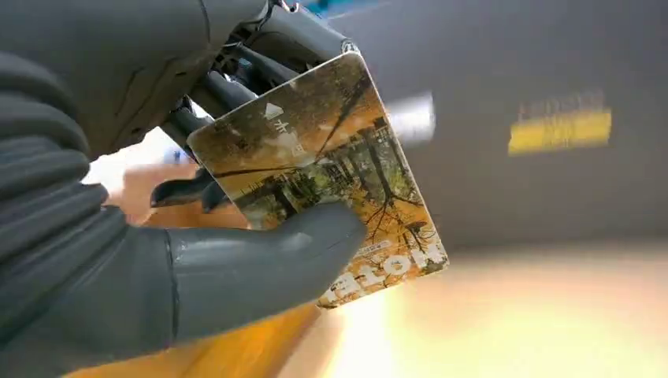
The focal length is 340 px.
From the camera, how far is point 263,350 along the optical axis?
0.764 feet

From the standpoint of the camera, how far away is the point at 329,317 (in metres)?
0.287

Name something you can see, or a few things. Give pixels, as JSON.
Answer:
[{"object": "card", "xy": [315, 157]}]

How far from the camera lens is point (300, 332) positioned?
26.9 centimetres
